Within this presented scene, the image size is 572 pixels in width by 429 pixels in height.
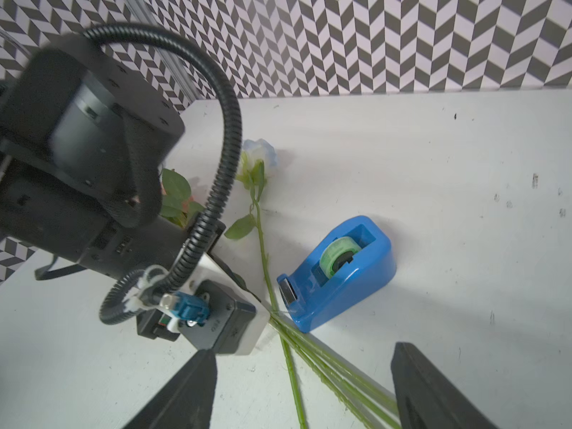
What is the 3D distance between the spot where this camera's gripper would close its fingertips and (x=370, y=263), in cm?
14.1

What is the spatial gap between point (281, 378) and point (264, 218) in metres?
0.18

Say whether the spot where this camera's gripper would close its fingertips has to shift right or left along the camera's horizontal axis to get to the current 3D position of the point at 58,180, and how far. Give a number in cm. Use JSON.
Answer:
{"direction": "left", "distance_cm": 13.1}

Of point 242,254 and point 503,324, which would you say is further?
point 242,254

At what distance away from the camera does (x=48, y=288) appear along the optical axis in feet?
1.27

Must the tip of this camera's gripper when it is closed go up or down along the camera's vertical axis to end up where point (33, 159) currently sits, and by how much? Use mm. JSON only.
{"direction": "up", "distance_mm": 77}

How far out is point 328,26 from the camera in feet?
1.40

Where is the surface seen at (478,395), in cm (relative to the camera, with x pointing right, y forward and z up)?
(13.8, 17.6, -12.2)

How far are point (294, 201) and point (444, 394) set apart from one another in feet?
0.94

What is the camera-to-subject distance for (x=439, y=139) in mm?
338

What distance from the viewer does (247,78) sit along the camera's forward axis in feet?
1.93

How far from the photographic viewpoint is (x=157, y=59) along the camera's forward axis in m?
0.67

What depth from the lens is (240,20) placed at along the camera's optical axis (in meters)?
0.50

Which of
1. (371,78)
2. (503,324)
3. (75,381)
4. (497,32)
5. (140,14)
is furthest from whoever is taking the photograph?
(140,14)

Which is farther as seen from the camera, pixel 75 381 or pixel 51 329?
pixel 51 329

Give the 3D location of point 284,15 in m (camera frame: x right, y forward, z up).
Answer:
(-0.004, 0.450, 0.343)

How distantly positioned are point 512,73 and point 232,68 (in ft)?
1.73

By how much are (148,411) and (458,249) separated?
27.5cm

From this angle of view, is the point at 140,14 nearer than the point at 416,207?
No

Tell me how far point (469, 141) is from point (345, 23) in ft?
0.87

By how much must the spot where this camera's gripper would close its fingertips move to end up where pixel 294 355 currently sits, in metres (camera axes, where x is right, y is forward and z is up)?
(0.006, 0.132, -0.072)

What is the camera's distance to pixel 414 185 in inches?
11.98

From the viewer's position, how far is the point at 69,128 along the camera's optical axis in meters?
0.11

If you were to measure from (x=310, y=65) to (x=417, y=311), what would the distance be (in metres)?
0.45

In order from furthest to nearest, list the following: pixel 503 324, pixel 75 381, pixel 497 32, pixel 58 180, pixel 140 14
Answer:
pixel 140 14 → pixel 497 32 → pixel 75 381 → pixel 503 324 → pixel 58 180

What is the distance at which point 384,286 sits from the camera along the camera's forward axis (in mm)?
240

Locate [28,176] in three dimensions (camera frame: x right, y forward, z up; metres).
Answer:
(-0.139, 0.124, 0.019)
